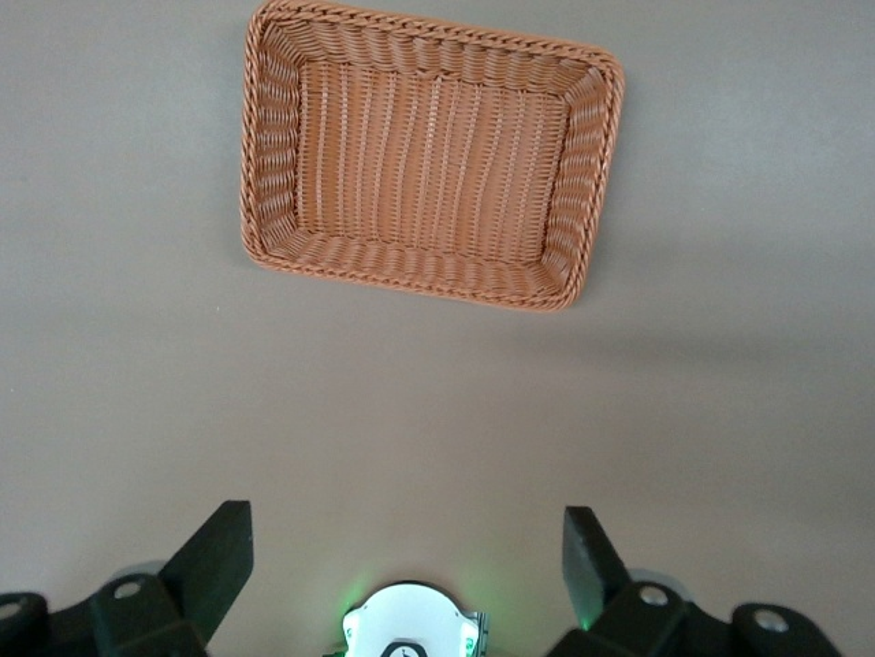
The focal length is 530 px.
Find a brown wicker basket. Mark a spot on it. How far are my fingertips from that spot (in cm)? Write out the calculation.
Where the fingertips would meet: pixel (408, 534), depth ≈ 16.4 cm
Brown wicker basket: pixel (260, 177), depth ≈ 52.4 cm
Forward = object depth − fingertip depth = 52.4 − 16.4 = 36.0 cm
Right of the fingertips ≈ -17.0 cm
Down from the fingertips ≈ -21.8 cm
Distance = √(forward² + right² + down²) = √(36.0² + (-17.0)² + (-21.8)²) = 45.4 cm
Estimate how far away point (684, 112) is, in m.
0.53
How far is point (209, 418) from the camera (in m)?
0.65
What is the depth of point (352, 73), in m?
0.53
